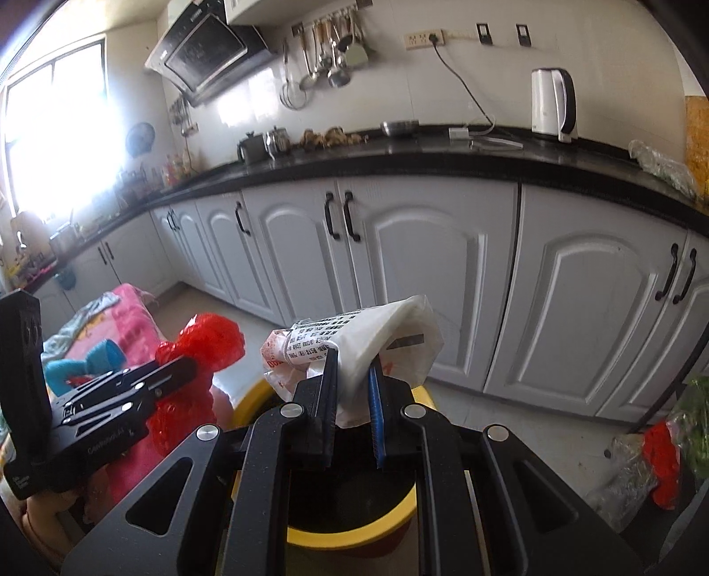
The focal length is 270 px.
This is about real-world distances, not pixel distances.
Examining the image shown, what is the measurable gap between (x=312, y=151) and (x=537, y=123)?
78.0 cm

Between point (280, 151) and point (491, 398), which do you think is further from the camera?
point (280, 151)

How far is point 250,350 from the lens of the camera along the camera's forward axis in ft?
3.886

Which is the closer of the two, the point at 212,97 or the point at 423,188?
the point at 423,188

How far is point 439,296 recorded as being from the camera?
61.4 centimetres

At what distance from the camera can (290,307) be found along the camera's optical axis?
1.021m

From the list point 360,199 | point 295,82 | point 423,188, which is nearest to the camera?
point 423,188

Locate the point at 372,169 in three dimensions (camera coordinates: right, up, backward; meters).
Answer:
(0.040, 0.244, -0.506)

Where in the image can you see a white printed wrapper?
(355, 350)

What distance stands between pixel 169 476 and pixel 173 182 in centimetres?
224.6

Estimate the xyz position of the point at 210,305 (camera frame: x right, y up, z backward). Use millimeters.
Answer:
(-881, -91, -1529)

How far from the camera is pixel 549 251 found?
0.406 meters

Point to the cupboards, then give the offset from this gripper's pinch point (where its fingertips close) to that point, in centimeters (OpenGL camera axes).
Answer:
[399, 266], offset (10.9, 9.4, -50.1)

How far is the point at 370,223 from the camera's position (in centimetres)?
60.5

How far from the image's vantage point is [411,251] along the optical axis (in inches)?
23.18

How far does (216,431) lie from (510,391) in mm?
796

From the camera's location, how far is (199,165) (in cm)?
177.5

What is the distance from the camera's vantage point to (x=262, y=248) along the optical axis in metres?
0.903

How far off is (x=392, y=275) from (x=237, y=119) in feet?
4.828
